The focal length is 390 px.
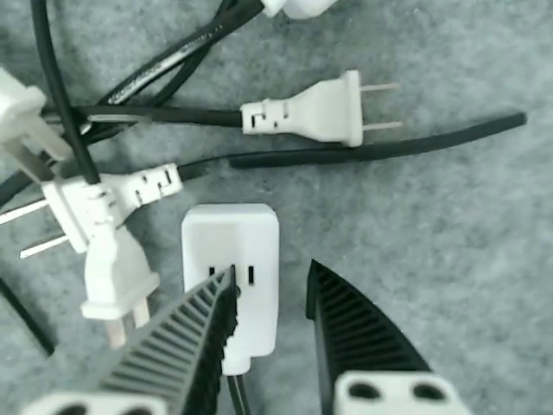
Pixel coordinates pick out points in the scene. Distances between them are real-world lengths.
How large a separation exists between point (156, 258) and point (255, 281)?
3.6 centimetres

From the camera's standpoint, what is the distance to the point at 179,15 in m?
0.110

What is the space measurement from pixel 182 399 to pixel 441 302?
0.345ft

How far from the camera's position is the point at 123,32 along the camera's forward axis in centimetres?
11.0

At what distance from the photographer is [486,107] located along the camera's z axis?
0.403 feet

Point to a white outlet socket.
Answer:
[229,251]

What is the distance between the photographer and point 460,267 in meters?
0.138

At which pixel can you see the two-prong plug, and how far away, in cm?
[311,111], 11.2 cm

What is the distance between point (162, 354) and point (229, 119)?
0.209ft

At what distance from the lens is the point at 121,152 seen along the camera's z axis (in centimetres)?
12.0

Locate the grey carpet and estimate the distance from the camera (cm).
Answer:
(467,260), 13.8 cm

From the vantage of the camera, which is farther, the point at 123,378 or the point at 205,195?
the point at 205,195

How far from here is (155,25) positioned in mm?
110

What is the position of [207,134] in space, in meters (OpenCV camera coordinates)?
(-0.018, -0.021, 0.119)

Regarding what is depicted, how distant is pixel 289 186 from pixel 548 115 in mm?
85

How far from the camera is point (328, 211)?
0.129 m

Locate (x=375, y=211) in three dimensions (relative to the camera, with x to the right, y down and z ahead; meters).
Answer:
(0.036, 0.002, 0.130)

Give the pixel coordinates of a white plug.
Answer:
(117, 277)

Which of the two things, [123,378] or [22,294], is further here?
[22,294]

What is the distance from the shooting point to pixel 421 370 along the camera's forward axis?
81 mm
